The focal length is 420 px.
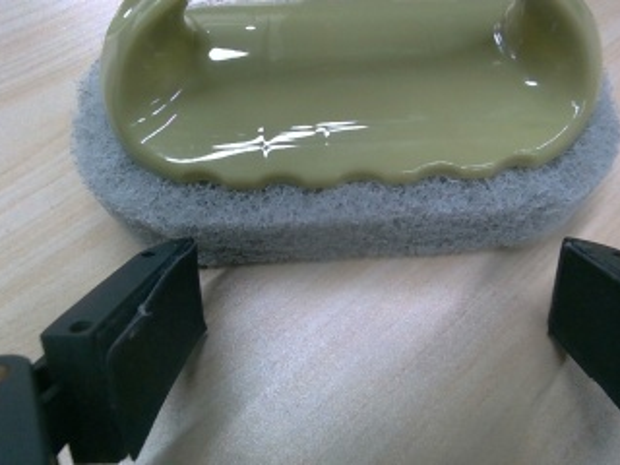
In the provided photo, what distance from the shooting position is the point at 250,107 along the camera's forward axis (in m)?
0.104

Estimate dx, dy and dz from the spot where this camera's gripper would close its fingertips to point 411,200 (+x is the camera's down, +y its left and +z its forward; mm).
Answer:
(-15, -7, -18)

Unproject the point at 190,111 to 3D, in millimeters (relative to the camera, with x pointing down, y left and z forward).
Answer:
(-30, 29, 104)

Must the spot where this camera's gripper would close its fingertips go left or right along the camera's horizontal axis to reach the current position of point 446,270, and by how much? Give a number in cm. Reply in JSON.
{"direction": "right", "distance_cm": 1.9}

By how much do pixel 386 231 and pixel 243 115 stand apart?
44mm

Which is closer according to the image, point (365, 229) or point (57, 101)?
point (365, 229)

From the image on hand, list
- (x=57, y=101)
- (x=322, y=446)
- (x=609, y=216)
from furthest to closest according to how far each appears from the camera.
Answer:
1. (x=57, y=101)
2. (x=609, y=216)
3. (x=322, y=446)

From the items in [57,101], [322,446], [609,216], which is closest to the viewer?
[322,446]

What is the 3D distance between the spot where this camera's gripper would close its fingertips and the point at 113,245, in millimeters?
69

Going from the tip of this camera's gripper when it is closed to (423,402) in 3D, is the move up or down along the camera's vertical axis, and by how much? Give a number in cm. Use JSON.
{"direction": "down", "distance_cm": 3.0}

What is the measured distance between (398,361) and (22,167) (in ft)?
0.394

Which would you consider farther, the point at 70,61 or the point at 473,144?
the point at 70,61

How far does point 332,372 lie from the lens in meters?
0.097

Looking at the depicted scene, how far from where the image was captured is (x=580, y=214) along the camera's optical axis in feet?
0.369

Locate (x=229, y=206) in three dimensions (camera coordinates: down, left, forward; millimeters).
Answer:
(-6, 18, 97)

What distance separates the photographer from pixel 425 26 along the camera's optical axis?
0.106 metres

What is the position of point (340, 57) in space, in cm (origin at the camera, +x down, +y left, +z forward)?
(-4.5, -0.8, 10.7)

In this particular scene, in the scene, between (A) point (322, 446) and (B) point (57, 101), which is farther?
(B) point (57, 101)

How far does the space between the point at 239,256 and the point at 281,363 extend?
0.028 meters

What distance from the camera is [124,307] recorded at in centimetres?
6.6

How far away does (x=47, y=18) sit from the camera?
0.162 meters

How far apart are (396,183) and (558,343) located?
2.16 inches

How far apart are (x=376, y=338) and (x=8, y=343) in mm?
87

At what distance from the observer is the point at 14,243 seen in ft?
0.381

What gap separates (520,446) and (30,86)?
17.7 centimetres

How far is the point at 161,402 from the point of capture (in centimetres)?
7.4

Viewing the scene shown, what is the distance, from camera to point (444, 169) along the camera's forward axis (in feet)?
0.310
